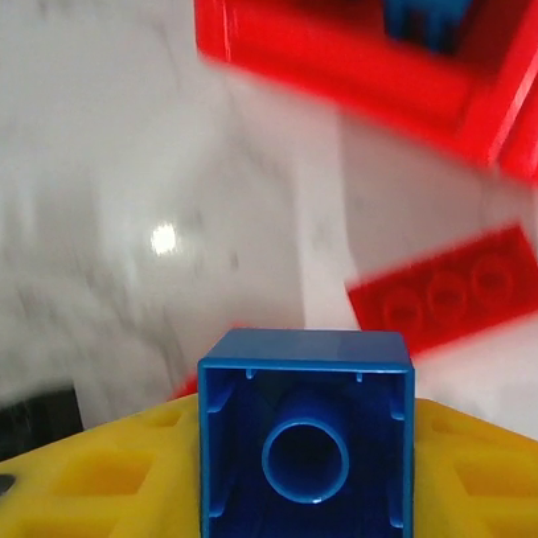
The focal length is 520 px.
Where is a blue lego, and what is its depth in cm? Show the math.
Position in the image: (306, 409)
Endpoints: (201, 433), (413, 433)
Apparent span = 413 - 201 = 212 px
Physical span ≈ 3.0 cm
Distance from the camera = focal length · physical span / apparent span = 520 · 3.0 / 212 = 7.4 cm
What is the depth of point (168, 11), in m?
0.24
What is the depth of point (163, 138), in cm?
23.2
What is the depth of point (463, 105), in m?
0.17
